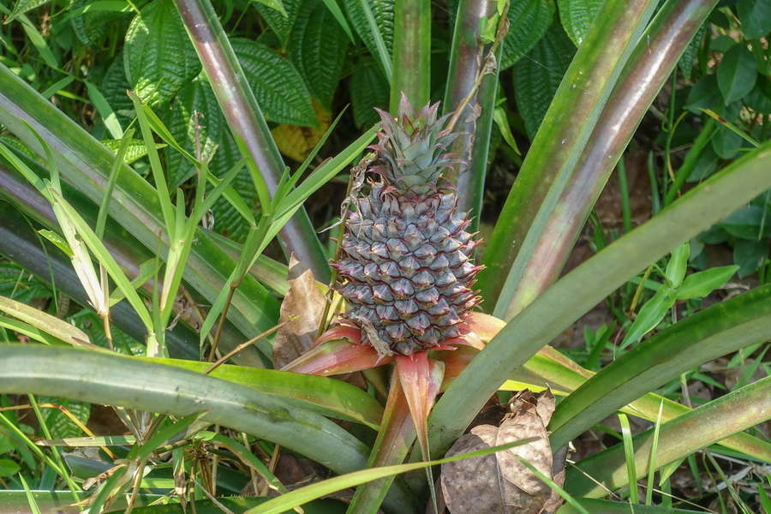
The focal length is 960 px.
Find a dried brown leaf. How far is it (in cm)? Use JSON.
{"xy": [298, 314], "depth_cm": 82.6}
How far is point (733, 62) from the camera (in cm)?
110.5
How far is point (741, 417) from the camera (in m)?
0.741
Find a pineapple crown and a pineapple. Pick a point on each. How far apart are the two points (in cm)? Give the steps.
Pineapple crown: at (415, 148), depth ≈ 73.7 cm
Pineapple: at (408, 242), depth ≈ 75.1 cm
Gap across the image ≈ 7.1 cm
Depth gap = 75.1 - 73.7 = 1.4 cm
Straight-line distance = sqrt(gap across the image^2 + depth gap^2) = sqrt(7.1^2 + 1.4^2) = 7.2 cm
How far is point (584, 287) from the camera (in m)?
0.539
